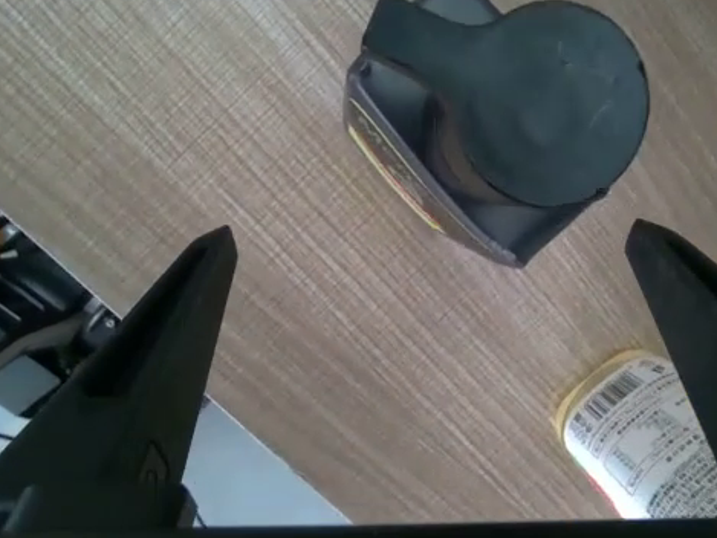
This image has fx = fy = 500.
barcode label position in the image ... (x=610, y=396)
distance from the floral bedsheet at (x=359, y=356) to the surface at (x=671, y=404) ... Not in the image.
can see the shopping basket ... NO.
